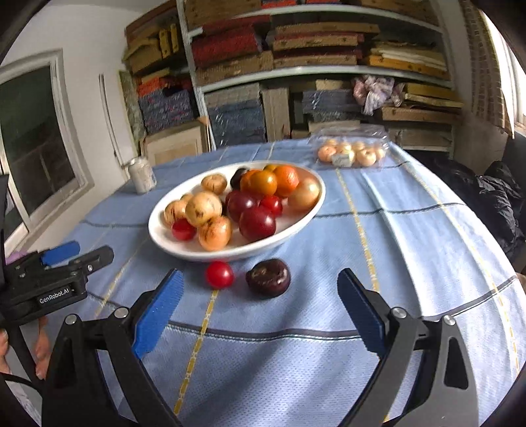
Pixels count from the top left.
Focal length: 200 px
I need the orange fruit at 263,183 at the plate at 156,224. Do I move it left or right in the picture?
left
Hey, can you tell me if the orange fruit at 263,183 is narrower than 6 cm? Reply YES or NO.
YES
